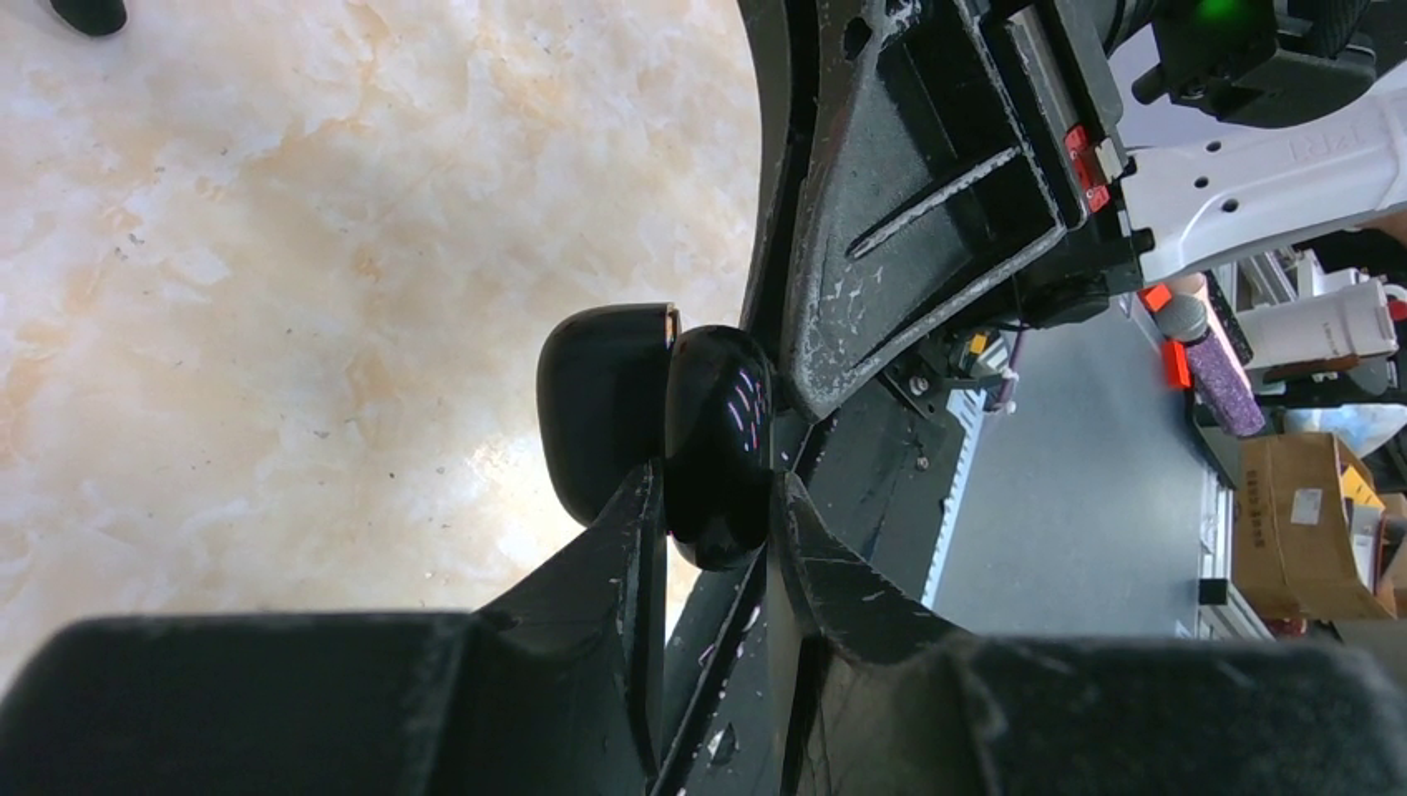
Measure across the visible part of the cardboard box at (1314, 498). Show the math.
Real size ≈ 69.7 cm
Edge pixels: (1314, 433), (1314, 617)
Apparent size = 617 - 433 = 184 px
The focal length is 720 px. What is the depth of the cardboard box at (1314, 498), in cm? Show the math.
Distance = focal length * real size / apparent size = 720 * 69.7 / 184 = 272.7 cm
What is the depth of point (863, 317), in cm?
16.2
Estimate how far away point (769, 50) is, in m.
0.180
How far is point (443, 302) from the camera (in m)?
0.308
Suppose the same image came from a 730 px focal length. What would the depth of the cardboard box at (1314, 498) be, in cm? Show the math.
Distance = focal length * real size / apparent size = 730 * 69.7 / 184 = 276.5 cm
